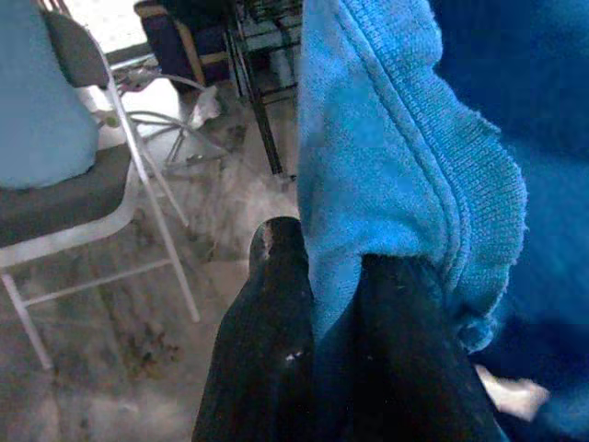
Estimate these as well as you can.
Is the spot at x=354, y=266 nearer than 4.9 centimeters to the camera or not? Yes or no? -> no
How much farther from the viewer is the spot at x=42, y=327 than the spot at x=355, y=416 in centimeters? -> 96.5
how much further is the spot at x=36, y=118 than the spot at x=296, y=291 from the cam
(Unit: centimeters) -> 73.6
What is the depth value of the spot at x=404, y=163 in centimeters? -> 7.0
How far into the scene is the spot at x=338, y=110, counting from the camera in centimeters? -> 7.1
Find the distance between the spot at x=36, y=118 and the spot at x=296, y=291. (Unit: centimeters) -> 95.3
How far do you reckon the spot at x=355, y=416 is from the spot at x=338, y=110 in centimeters? -> 5.5
